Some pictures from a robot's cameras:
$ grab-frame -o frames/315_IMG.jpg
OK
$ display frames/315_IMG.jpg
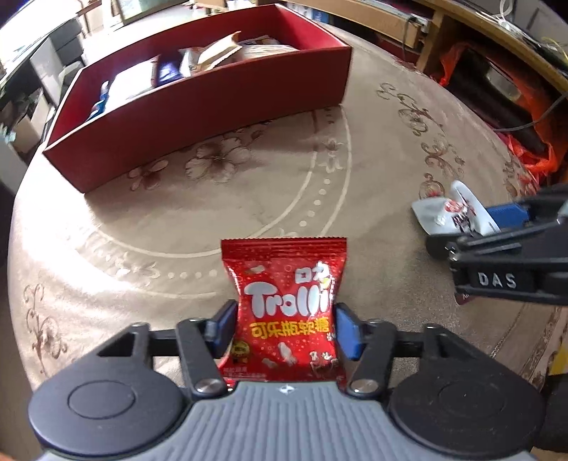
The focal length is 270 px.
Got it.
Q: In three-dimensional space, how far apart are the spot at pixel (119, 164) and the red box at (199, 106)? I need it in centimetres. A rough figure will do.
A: approx. 9 cm
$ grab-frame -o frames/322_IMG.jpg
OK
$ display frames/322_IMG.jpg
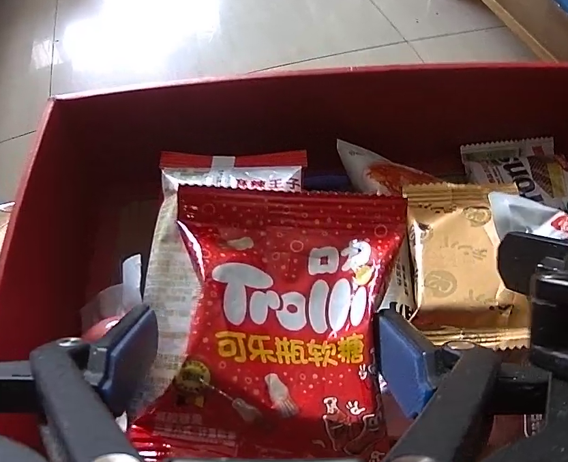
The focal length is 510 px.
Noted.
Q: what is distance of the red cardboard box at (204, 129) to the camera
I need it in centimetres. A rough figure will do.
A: approx. 23 cm
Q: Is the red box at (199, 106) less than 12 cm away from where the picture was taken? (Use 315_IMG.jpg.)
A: no
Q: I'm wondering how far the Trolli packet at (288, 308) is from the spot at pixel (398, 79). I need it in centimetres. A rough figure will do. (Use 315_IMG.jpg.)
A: approx. 31 cm
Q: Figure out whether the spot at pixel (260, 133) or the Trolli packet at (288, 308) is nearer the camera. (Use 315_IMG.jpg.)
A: the Trolli packet at (288, 308)
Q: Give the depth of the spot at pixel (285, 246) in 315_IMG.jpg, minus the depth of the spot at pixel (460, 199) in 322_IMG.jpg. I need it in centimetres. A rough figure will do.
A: -5 cm
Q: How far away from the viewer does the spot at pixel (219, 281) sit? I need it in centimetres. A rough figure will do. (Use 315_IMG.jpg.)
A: approx. 17 cm
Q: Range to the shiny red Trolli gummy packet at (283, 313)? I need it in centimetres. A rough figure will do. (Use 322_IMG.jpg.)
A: approx. 15 cm
